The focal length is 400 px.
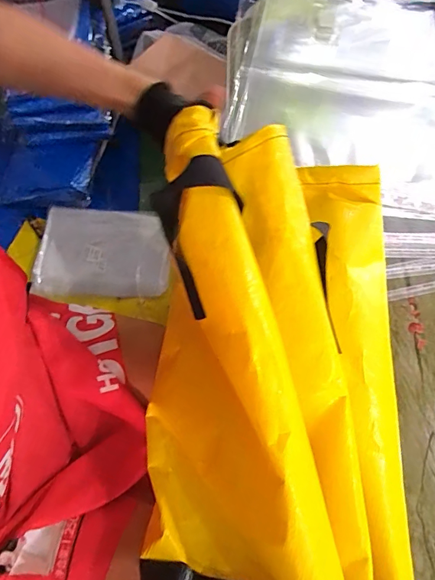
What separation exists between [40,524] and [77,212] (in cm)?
82.3

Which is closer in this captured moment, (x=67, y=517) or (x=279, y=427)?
(x=279, y=427)

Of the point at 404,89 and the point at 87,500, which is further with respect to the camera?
the point at 404,89

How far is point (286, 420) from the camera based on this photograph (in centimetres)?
28.1

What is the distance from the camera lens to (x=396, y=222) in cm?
52.2

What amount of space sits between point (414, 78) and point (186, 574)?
28.55 inches

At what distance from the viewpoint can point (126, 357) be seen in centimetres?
47.1

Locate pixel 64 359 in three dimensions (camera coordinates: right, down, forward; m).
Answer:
(-0.175, 0.080, 0.461)

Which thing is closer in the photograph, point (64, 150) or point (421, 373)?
point (421, 373)

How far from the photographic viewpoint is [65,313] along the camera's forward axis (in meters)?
0.514

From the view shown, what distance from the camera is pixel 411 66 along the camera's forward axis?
64.7 cm

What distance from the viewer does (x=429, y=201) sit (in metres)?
0.534

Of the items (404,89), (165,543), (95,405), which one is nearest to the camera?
(165,543)

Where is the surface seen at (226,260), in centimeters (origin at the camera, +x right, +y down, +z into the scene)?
(0.6, -2.2, 29.4)

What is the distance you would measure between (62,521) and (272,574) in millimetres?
228

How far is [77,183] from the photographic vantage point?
3.541 ft

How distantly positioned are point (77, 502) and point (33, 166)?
3.269 ft

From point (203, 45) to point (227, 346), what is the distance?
1236 mm

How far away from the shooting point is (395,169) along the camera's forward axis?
550 millimetres

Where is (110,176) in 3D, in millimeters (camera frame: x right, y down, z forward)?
(-311, -330, 1171)

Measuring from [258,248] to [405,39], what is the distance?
60.4 cm

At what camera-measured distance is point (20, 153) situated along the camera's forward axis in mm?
1116

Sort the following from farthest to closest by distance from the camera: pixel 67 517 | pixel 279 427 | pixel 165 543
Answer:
pixel 67 517 → pixel 165 543 → pixel 279 427
